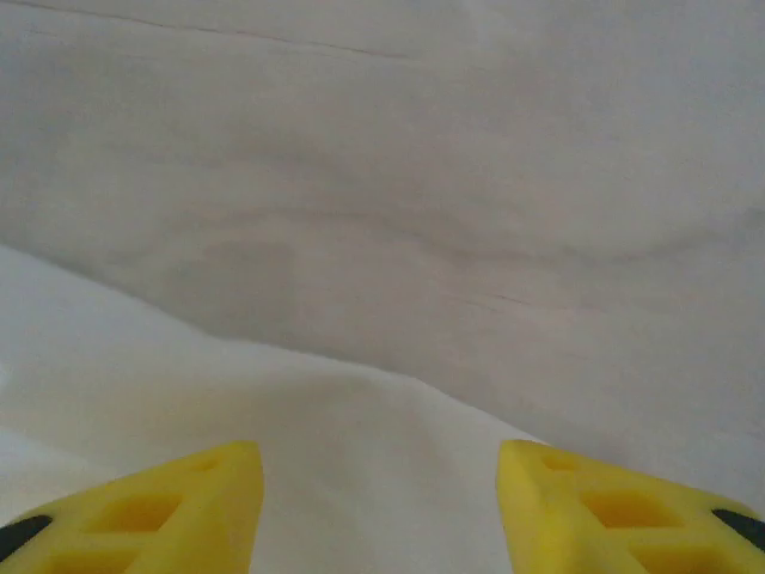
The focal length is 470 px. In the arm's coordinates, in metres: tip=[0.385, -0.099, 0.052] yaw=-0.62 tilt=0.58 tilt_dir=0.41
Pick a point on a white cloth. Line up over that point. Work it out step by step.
White cloth: at (298, 443)
Where the gripper would land: (340, 427)
Error right in the image ≈ -0.011 m
Error up in the image ≈ -0.003 m
Image right, in the arm's axes = (cos(yaw), sin(yaw)) = (cos(-0.62), sin(-0.62)) = (0.814, -0.581)
Image up, in the arm's axes = (-sin(yaw), cos(yaw)) = (0.581, 0.814)
Move = error right · image right + error up · image up = -0.011 · (0.814, -0.581) + (-0.003) · (0.581, 0.814) = (-0.011, 0.004) m
Goal = tip + move = (0.385, -0.099) + (-0.011, 0.004) = (0.374, -0.095) m
Length of the move = √((-0.011)² + 0.004²) = 0.012 m
Lined up to begin with (within 0.02 m)? 0.012 < 0.02, so yes
